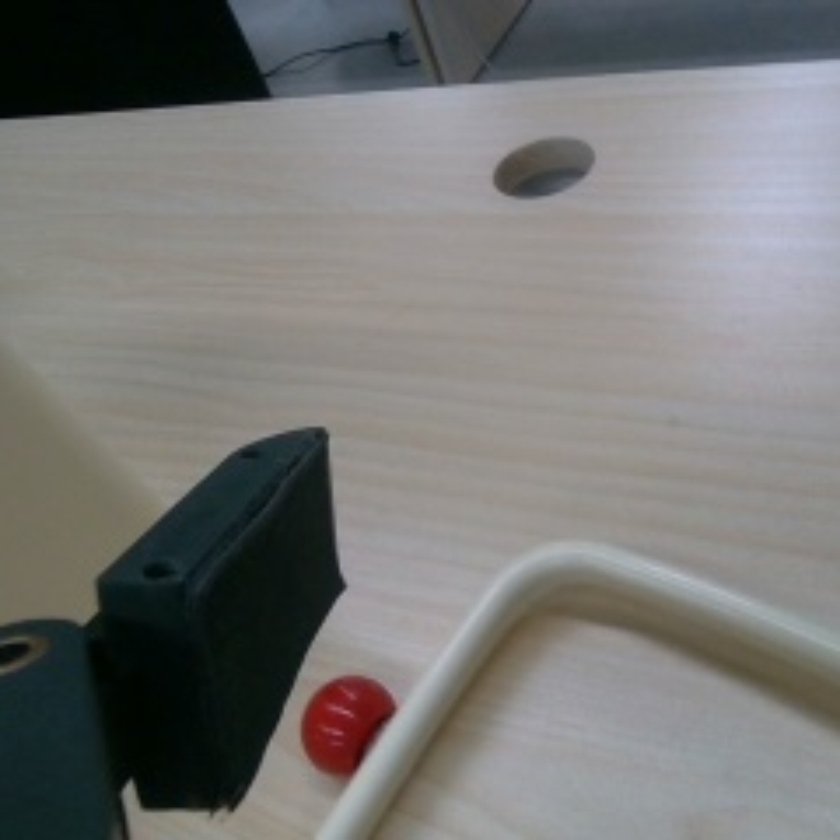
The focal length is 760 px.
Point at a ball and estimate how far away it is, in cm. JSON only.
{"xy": [344, 722], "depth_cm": 19.5}
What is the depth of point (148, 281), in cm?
38.6
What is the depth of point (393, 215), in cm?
37.0
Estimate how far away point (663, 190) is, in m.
0.334
